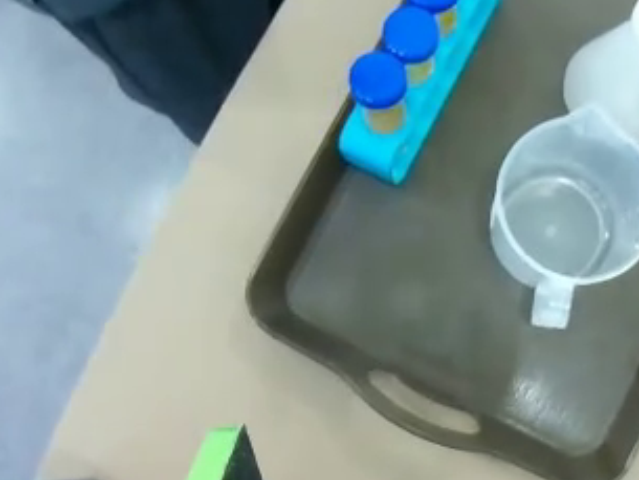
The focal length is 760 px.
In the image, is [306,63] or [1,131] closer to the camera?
[306,63]

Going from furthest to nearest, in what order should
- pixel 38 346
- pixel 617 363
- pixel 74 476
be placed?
pixel 38 346, pixel 74 476, pixel 617 363

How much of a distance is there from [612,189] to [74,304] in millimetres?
1310

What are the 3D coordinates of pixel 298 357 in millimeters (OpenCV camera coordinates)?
(-16, 83, 538)

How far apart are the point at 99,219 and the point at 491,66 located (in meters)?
1.195

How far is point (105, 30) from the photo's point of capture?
0.714 meters

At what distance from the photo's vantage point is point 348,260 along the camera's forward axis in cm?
53.8

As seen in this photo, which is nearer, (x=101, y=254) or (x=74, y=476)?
(x=74, y=476)

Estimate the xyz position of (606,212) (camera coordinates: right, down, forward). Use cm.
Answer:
(19.8, -1.8, 50.1)

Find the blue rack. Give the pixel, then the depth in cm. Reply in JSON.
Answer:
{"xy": [445, 82], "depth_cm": 51.6}

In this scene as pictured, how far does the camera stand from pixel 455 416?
1.676 feet

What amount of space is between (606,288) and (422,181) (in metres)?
0.151

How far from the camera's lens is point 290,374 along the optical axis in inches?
21.12

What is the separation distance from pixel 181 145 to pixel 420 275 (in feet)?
3.697

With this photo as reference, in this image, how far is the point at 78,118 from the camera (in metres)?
1.618

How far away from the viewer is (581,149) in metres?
0.447

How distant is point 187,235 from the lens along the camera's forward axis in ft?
1.848

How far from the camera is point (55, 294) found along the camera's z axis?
156.5 centimetres
